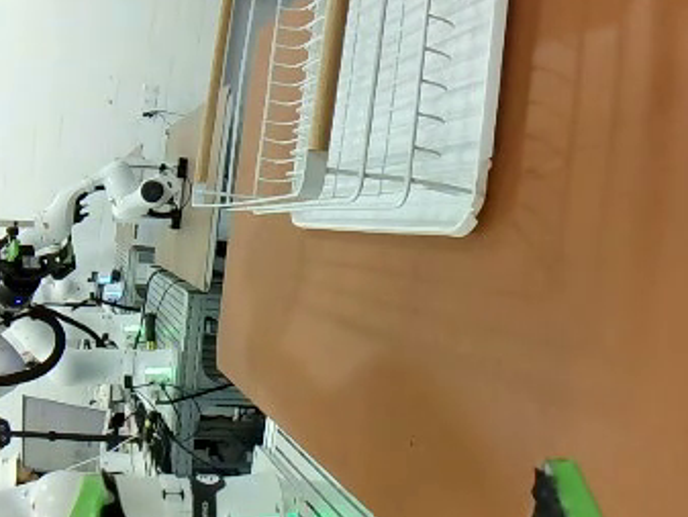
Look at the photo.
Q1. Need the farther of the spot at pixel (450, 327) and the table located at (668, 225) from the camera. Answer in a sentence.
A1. The spot at pixel (450, 327) is more distant.

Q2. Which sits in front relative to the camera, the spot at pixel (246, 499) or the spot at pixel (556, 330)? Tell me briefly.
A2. The spot at pixel (556, 330).

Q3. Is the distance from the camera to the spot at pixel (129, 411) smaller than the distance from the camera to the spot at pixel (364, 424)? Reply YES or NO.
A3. NO

